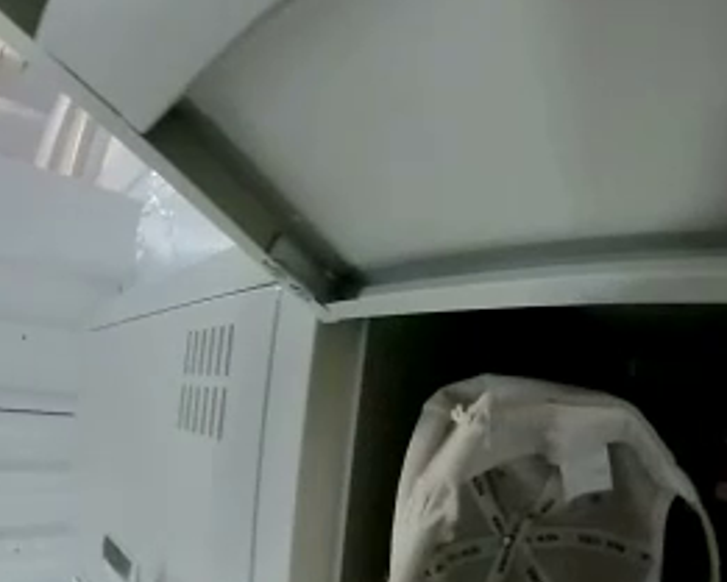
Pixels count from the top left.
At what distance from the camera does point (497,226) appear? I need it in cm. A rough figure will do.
13 centimeters.
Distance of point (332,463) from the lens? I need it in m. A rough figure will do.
About 0.18 meters.
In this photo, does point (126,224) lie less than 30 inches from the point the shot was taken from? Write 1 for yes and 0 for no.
0
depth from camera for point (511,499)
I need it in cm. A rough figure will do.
It's about 10 centimeters away.
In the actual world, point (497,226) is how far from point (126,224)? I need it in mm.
Looks like 1411 millimeters.
